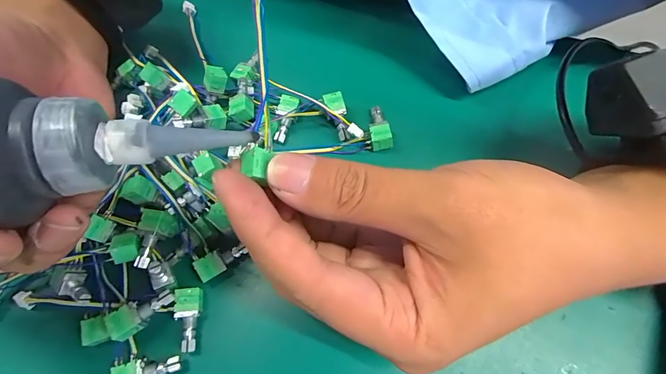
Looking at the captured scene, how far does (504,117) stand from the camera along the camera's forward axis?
0.215 m

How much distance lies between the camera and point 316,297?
0.113m

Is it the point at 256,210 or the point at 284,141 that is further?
the point at 284,141

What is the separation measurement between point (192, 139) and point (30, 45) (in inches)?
4.18

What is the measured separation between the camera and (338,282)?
115 millimetres

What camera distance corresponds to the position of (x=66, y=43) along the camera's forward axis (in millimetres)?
184

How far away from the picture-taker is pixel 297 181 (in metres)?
0.123

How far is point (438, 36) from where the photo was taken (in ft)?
0.661

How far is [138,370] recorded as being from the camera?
0.158 metres

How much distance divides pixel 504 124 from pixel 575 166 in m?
0.045

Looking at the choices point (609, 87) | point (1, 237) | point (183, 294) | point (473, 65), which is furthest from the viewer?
point (473, 65)

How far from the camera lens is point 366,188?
120 mm

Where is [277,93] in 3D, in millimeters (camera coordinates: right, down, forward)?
(-34, -58, 220)

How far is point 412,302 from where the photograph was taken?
118 millimetres

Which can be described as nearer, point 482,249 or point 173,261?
point 482,249

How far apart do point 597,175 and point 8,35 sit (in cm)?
25.9

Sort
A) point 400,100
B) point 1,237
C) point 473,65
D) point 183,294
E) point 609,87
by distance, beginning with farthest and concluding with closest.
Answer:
point 400,100
point 473,65
point 183,294
point 609,87
point 1,237

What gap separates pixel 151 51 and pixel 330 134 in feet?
0.450

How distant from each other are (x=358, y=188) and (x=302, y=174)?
20mm

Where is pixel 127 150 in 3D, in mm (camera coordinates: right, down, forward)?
(-65, -12, 112)

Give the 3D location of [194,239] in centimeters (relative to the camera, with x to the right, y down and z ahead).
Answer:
(-7.1, 2.7, 18.2)

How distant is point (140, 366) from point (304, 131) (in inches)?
5.68

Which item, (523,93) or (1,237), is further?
(523,93)
